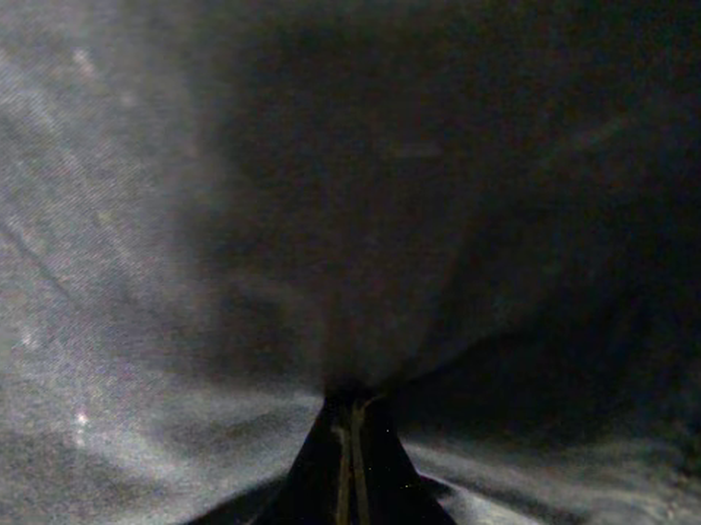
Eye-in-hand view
Input: How much farther from the camera is the surface at (34, 241) than the surface at (295, 484)?
(a) 2.2 centimeters
(b) 1.2 centimeters
Output: a
Input: Range to the surface at (73, 266)?
(a) 8.7 centimeters
(b) 6.2 centimeters
Output: a
Input: What is the distance between the surface at (529, 470) and the surface at (295, 484), measured point to point?
(a) 4.5 centimeters
(b) 8.1 centimeters
Output: b
Input: Please estimate how far the surface at (29, 196) lies from the surface at (273, 263).
(a) 2.6 centimeters
(b) 1.5 centimeters
(c) 7.5 centimeters
(d) 4.4 centimeters
Output: d
Input: does the surface at (206, 391) sit further than 7 centimeters away from the lens
(a) No
(b) Yes
Output: b
Input: Depth estimate for the surface at (529, 470), please.
(a) 17.8 centimeters
(b) 12.0 centimeters
Output: b
Input: Less than 20 centimeters between the lens and the surface at (273, 263)?
(a) No
(b) Yes
Output: b
